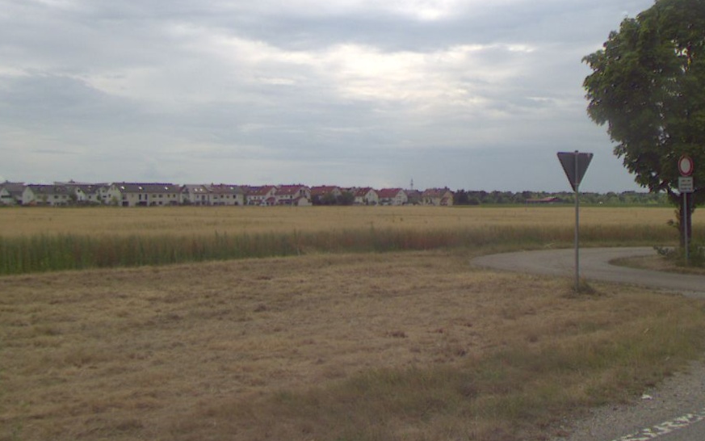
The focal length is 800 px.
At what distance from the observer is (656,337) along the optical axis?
9506mm

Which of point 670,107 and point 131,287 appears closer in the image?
point 131,287

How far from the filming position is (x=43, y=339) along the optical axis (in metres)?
9.93

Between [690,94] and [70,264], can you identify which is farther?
[690,94]

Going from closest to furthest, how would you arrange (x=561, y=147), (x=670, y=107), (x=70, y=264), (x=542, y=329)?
(x=542, y=329) → (x=561, y=147) → (x=70, y=264) → (x=670, y=107)

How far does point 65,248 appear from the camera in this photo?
2057 centimetres

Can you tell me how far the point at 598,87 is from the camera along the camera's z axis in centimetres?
2574

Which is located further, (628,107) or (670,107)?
(628,107)

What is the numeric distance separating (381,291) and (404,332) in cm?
490

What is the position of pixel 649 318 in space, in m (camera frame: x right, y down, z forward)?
(4.07, 1.29, 10.95)

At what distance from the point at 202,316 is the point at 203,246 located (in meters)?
12.1

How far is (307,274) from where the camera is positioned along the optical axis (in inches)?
709

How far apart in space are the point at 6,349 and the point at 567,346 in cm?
643

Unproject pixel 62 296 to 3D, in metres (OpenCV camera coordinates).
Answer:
(-4.91, 1.24, 13.62)

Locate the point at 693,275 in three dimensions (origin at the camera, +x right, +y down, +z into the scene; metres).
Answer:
(8.44, 1.30, 19.78)

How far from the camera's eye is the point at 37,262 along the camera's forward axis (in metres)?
20.4

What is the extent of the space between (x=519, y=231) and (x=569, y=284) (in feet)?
70.2

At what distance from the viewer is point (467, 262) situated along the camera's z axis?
968 inches

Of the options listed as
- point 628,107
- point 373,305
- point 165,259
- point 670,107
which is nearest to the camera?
point 373,305

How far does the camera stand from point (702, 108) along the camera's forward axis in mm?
23030

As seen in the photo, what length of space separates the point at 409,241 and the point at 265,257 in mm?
9205

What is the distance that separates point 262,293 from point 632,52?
14365 millimetres

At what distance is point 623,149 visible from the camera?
2627cm
